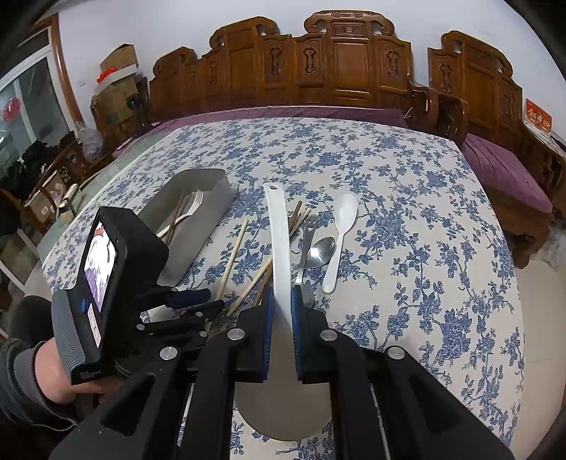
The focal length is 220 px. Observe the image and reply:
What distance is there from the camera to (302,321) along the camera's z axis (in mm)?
91

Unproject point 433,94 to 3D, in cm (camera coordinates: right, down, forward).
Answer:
(49.9, -47.7, 46.7)

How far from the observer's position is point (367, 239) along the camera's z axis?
0.914 feet

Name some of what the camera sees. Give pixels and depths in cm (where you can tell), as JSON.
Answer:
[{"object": "purple cushion", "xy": [509, 173]}, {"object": "white spatula", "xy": [279, 241], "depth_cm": 12.6}, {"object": "blue floral cloth", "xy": [407, 219], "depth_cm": 29.1}]

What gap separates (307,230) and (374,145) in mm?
324

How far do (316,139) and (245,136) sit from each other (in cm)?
21.4

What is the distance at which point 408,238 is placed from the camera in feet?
0.880

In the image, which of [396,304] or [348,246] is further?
[348,246]

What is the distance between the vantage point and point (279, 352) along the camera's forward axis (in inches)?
4.18

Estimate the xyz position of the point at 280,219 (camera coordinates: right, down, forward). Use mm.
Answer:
(-1, -12, 132)

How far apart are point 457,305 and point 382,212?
177 mm

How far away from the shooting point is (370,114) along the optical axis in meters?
0.918

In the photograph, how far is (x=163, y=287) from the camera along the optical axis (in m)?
0.206

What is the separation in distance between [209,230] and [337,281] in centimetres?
19.8

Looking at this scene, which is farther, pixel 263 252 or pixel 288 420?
pixel 263 252

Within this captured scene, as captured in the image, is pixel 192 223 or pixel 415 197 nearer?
pixel 192 223

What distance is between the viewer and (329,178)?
38.1 centimetres

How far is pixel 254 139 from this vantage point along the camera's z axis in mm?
548
